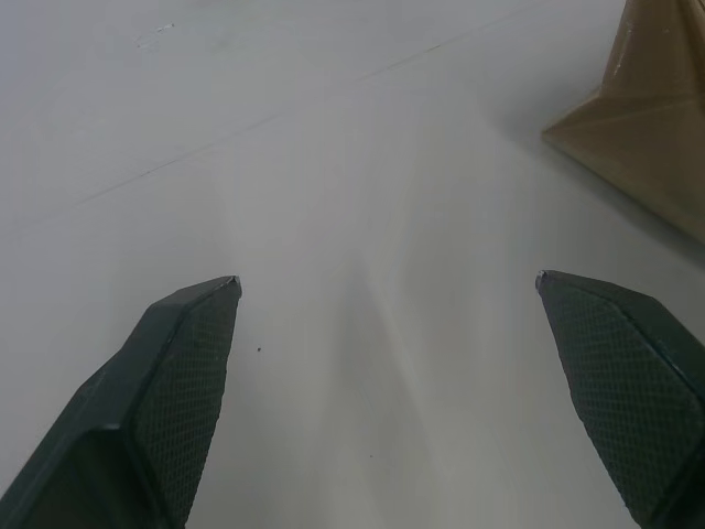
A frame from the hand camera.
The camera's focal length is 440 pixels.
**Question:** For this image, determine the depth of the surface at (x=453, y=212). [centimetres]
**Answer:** Around 20.1 centimetres.

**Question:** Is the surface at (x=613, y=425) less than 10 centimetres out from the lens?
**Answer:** Yep.

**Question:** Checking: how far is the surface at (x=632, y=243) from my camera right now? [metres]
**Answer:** Around 0.181 metres.

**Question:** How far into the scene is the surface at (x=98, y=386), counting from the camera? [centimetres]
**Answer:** Around 5.9 centimetres.

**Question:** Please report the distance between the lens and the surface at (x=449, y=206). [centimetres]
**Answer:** Around 20.3 centimetres.

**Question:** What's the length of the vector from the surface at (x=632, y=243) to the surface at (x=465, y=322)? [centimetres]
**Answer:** Around 8.2 centimetres.

